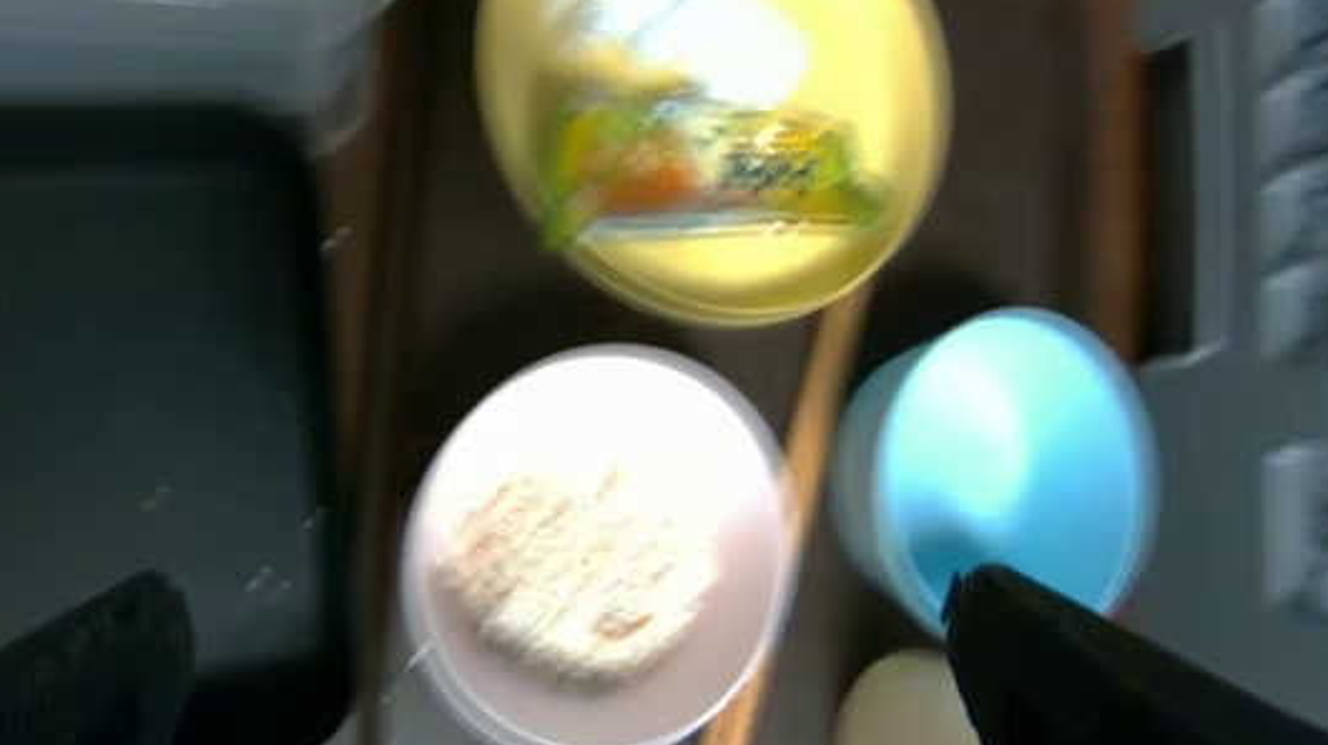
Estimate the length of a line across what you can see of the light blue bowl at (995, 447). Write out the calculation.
Real size ≈ 12.0 cm
Edge pixels: (832, 490), (1150, 447)
Size in pixels = √((1150 - 832)² + (490 - 447)²) = 321 px
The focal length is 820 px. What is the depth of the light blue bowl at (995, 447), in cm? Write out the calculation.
Distance = focal length × real size / size in pixels = 820 × 12.0 / 321 = 30.7 cm
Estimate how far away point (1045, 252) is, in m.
0.36
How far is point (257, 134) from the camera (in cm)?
23.9
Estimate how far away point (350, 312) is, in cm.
26.9
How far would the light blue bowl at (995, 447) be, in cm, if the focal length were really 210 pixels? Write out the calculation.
Distance = focal length × real size / size in pixels = 210 × 12.0 / 321 = 7.9 cm
